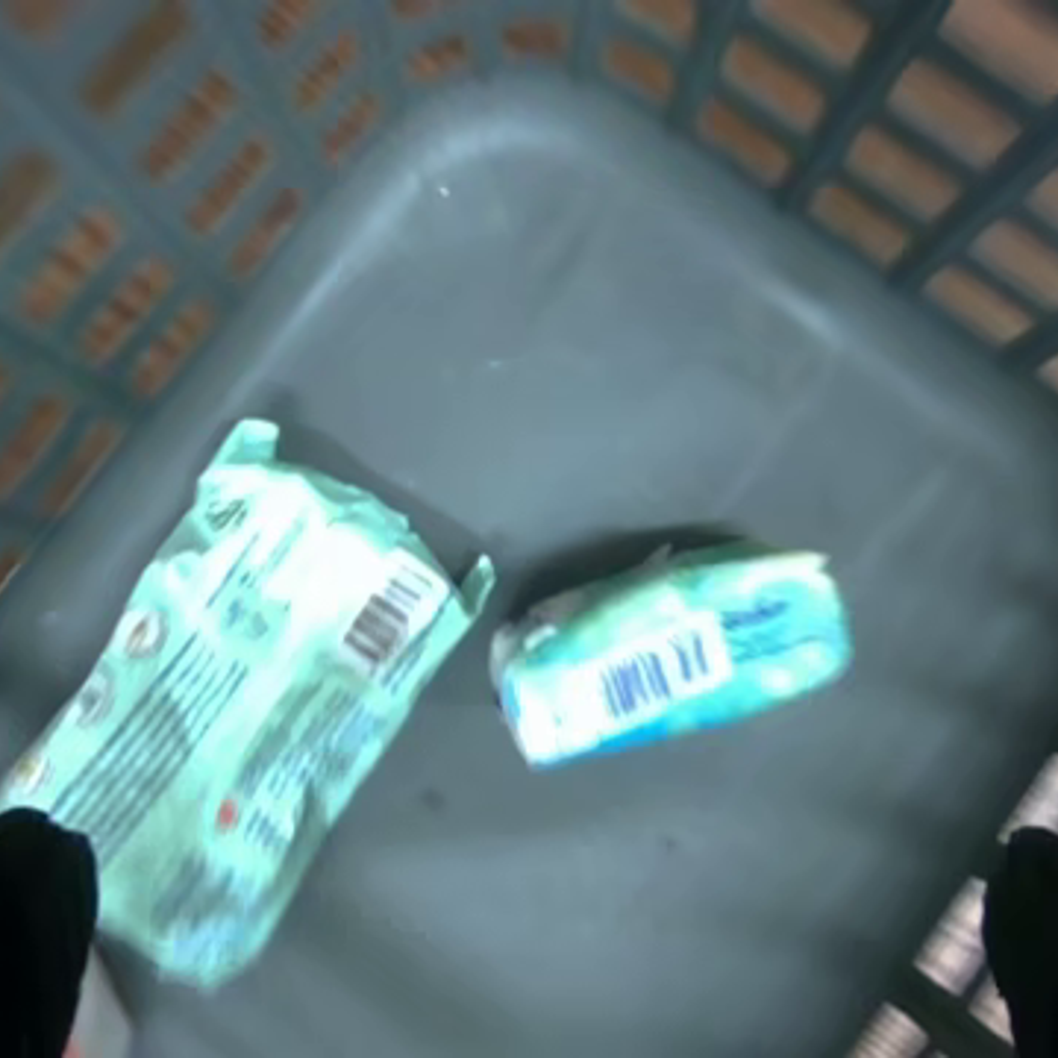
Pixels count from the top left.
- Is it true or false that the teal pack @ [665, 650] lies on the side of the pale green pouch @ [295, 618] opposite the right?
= false
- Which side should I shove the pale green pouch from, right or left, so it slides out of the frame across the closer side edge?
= right
